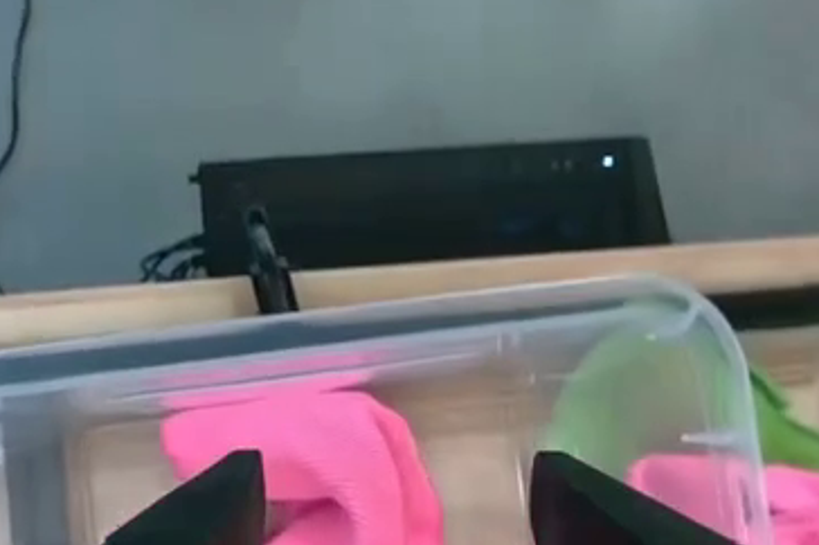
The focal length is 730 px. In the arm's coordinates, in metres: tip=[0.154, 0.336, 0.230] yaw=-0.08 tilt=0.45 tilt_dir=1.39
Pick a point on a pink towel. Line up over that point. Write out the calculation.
Pink towel: pixel (336, 523)
Where the gripper would land: (345, 455)
Error right in the picture ≈ -0.004 m
Error up in the picture ≈ -0.026 m
Picture right, in the arm's axes = (cos(yaw), sin(yaw)) = (cos(-0.08), sin(-0.08)) = (0.997, -0.080)
Picture up, in the arm's axes = (-sin(yaw), cos(yaw)) = (0.080, 0.997)
Move = error right · picture right + error up · picture up = -0.004 · (0.997, -0.080) + (-0.026) · (0.080, 0.997) = (-0.006, -0.026) m
Goal = tip + move = (0.154, 0.336) + (-0.006, -0.026) = (0.148, 0.310) m
Distance to move = √((-0.006)² + (-0.026)²) = 0.027 m
Already lined up (within 0.02 m)? 0.027 ≥ 0.02, so no
